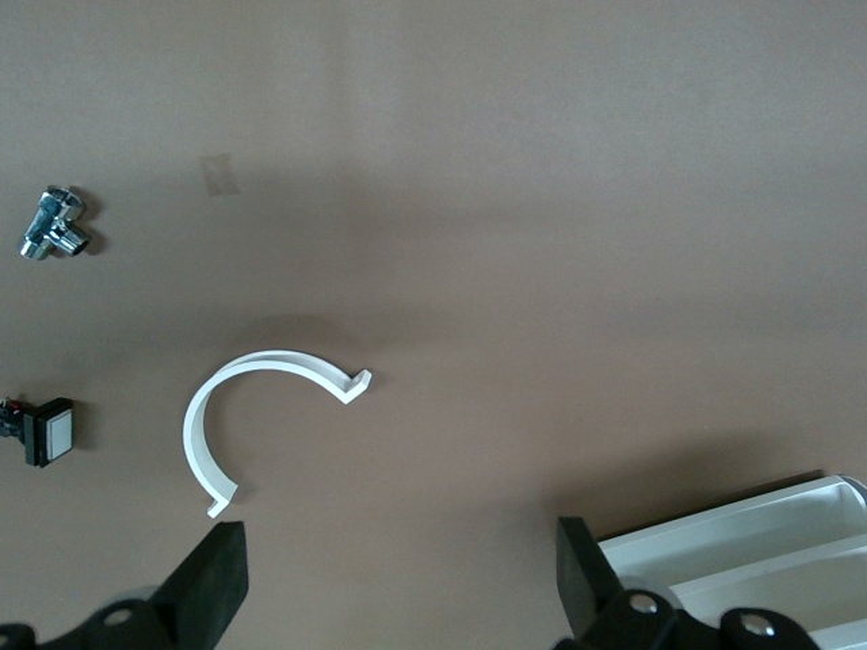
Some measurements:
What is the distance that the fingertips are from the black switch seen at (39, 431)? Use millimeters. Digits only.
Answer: 410
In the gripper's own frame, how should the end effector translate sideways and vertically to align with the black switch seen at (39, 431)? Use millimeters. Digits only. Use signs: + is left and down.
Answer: [+315, +43]
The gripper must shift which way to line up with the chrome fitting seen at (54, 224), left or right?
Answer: left
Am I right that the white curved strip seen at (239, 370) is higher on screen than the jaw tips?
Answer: yes
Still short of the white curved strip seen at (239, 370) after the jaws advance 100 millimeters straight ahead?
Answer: yes
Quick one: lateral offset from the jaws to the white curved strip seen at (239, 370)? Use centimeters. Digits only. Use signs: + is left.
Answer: +15.2
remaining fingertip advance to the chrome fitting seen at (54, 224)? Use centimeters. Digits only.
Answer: 23.3
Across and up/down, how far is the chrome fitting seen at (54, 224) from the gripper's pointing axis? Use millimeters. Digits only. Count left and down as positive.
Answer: [+275, -122]
